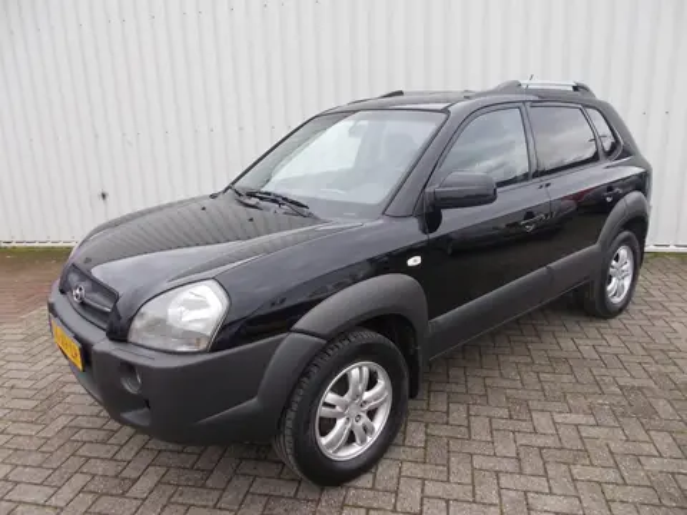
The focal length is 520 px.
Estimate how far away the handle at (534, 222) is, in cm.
283.7
